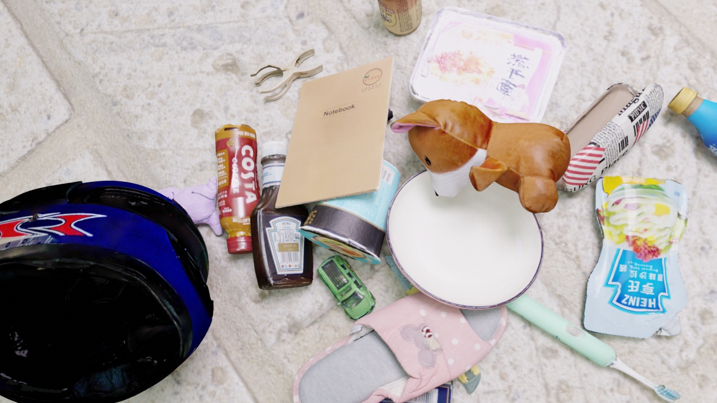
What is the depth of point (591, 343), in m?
0.596
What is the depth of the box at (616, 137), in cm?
61.9
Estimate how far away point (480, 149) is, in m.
0.541
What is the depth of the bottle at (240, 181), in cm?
70.6
